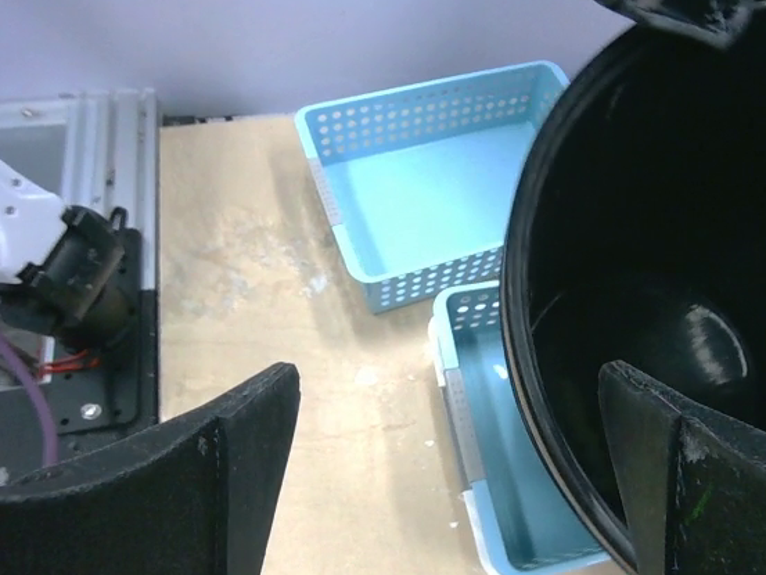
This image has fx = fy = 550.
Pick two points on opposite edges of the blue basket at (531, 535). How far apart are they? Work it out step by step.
True size ~ 20.5 cm
Opposite edges: (439, 297), (550, 573)
Size in pixels = sqrt((550 - 439)**2 + (573 - 297)**2) = 297 px
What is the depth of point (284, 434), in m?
0.137
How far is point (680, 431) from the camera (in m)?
0.096
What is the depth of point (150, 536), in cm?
7.6
